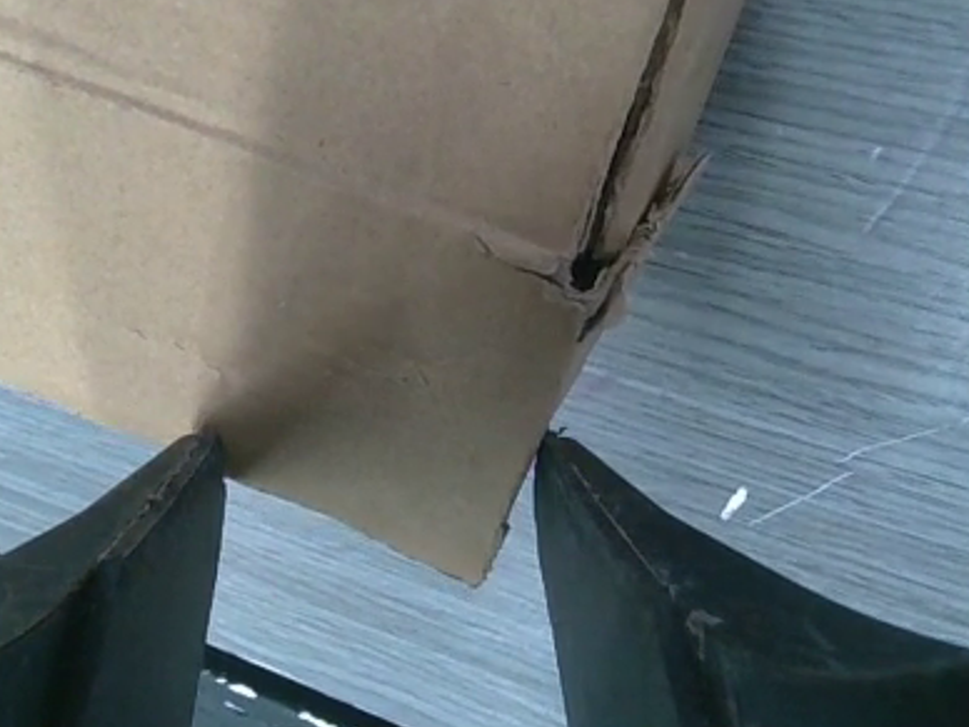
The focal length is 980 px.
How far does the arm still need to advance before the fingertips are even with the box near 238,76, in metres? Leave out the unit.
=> 0.021
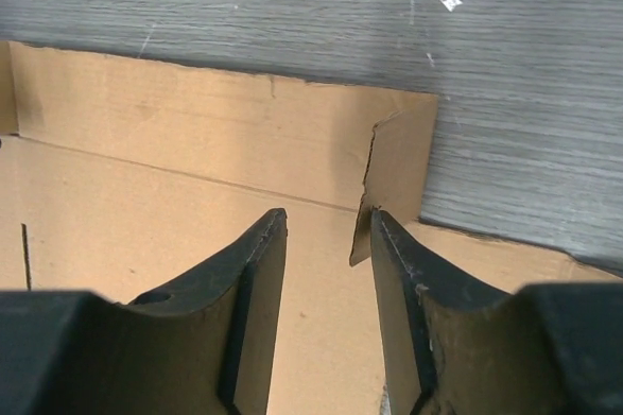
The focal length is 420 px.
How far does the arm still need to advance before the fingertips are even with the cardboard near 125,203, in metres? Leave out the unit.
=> 0.059
